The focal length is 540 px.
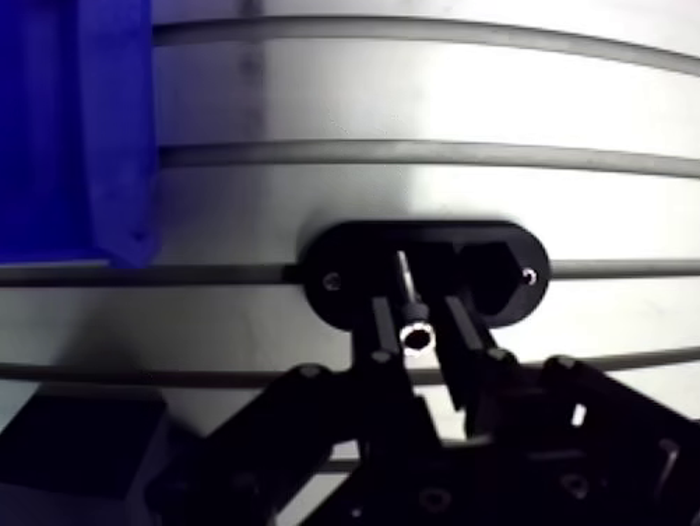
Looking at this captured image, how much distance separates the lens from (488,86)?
0.670ft

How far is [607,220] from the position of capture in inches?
8.83

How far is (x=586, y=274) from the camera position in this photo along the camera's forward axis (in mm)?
237

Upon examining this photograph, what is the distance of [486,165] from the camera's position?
0.215m

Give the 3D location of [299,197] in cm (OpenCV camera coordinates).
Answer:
(-2.0, -2.6, 21.3)

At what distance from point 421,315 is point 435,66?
9.9 centimetres

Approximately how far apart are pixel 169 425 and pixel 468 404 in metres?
0.153

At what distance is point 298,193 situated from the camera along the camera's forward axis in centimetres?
21.2

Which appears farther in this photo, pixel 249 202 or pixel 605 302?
pixel 605 302

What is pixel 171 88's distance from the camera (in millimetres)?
196

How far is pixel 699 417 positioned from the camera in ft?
0.867

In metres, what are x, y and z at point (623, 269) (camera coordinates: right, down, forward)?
(0.135, 0.003, 0.239)

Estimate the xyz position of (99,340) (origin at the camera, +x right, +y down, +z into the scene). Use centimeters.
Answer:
(-11.4, 3.6, 22.5)

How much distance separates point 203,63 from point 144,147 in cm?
4.2

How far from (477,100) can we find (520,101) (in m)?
0.019

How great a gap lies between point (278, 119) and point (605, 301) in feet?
0.560

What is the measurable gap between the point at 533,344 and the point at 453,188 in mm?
84

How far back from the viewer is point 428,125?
20.7 centimetres

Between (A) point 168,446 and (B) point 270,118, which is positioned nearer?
(B) point 270,118

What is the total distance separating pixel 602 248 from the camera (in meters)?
0.228
